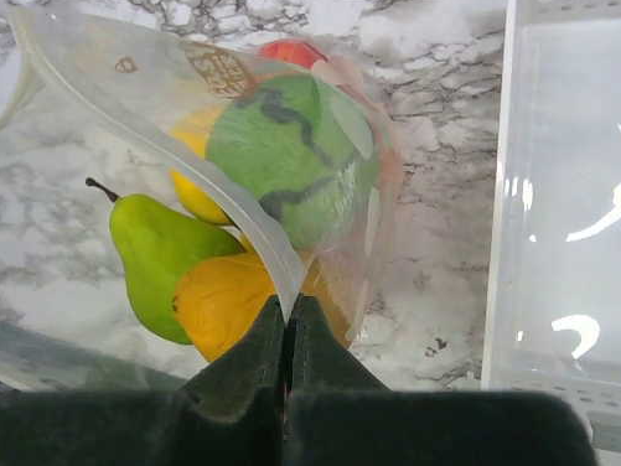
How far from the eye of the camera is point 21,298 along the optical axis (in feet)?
1.875

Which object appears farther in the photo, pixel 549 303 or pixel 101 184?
pixel 101 184

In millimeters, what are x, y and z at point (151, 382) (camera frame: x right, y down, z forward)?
(-165, 155, 502)

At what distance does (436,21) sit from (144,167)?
1.022ft

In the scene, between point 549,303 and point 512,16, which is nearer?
point 512,16

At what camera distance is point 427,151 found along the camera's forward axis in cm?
39.8

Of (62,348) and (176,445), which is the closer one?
(176,445)

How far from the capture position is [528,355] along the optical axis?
0.367 metres

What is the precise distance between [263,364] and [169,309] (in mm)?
160

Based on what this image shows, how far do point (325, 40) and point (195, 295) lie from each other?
0.297m

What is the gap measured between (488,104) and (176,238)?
0.266 meters

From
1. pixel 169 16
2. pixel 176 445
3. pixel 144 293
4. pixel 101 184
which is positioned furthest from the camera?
pixel 101 184

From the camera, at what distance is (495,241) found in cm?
30.0

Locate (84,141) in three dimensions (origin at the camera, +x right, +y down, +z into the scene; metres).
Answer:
(-0.246, -0.099, 0.532)

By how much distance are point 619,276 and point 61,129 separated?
559mm

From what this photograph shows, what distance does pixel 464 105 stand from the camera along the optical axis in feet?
1.269

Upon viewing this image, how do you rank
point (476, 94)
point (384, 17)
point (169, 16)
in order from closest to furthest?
point (476, 94)
point (384, 17)
point (169, 16)

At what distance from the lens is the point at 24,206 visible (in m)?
0.568

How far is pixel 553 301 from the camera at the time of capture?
361 millimetres

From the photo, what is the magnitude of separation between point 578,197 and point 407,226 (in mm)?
129

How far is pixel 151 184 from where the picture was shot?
0.499m

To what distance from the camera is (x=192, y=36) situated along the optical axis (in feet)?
1.576

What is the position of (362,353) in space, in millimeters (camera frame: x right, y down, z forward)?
(45, 105, 419)
